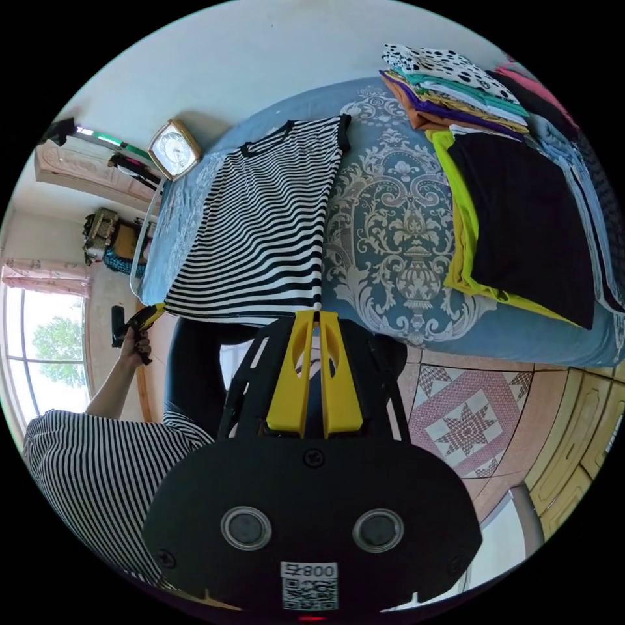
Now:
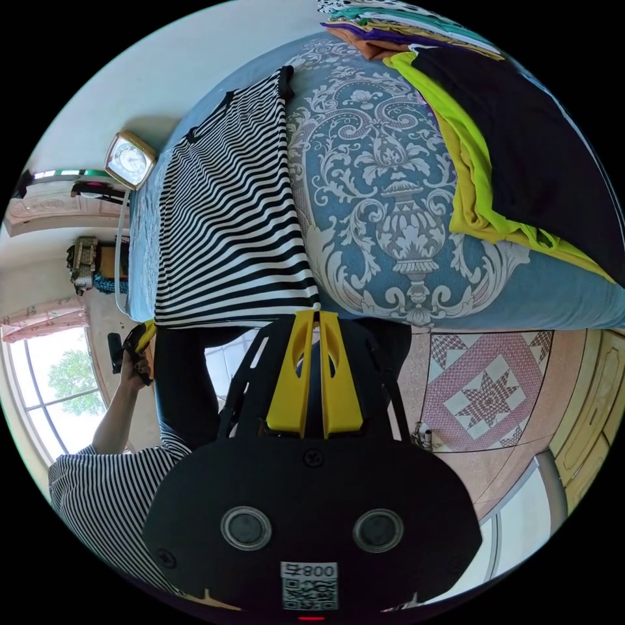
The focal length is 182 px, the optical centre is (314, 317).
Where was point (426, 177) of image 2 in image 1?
[435, 246]
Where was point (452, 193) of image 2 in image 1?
[449, 260]
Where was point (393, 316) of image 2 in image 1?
[399, 335]
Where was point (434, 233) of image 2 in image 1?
[433, 285]
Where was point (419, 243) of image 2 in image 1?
[422, 290]
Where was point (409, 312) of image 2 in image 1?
[409, 333]
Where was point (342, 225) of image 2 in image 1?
[374, 269]
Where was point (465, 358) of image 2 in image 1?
[448, 389]
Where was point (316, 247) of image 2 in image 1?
[353, 281]
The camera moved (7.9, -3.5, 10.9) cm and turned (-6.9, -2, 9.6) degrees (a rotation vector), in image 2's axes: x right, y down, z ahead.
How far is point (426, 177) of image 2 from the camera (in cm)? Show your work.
Same point in image 1: (435, 246)
Lens distortion: too large to triangulate
Depth ≈ 18.2 cm
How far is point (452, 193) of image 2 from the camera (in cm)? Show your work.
Same point in image 1: (449, 260)
Lens distortion: too large to triangulate
Depth ≈ 17.0 cm
